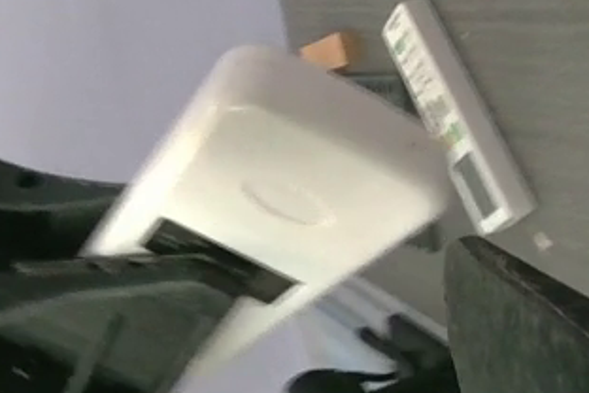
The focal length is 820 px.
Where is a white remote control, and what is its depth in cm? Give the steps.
Pixel: (495, 195)
Edges: (400, 4), (510, 223)
Apparent size = √((510 − 400)² + (223 − 4)²) = 245 px
True size ≈ 14.9 cm
Distance from the camera = focal length × true size ÷ apparent size = 820 × 14.9 ÷ 245 = 49.9 cm
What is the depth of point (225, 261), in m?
0.195
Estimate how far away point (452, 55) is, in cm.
49.1
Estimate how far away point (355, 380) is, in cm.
55.2
